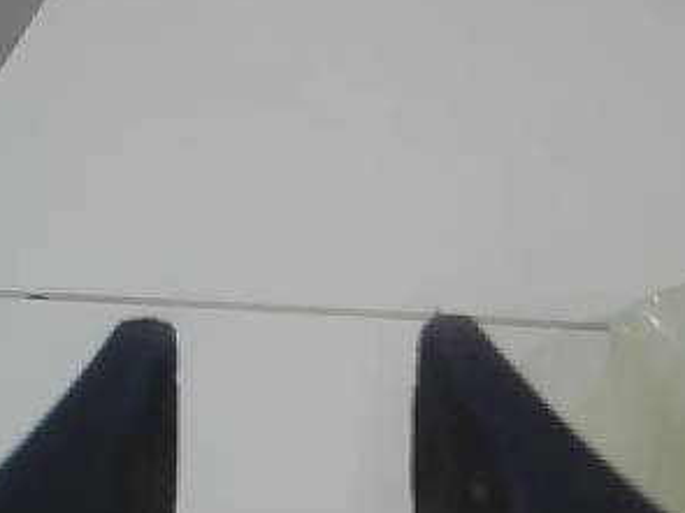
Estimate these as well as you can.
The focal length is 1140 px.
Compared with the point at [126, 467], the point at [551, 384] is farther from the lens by 0.377m.
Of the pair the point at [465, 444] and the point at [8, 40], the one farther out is the point at [8, 40].
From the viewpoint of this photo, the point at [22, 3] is 1.082m away.
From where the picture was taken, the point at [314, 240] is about 0.534m away.
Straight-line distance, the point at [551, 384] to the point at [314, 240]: 0.129m.
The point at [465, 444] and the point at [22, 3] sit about 1.069m from each other.
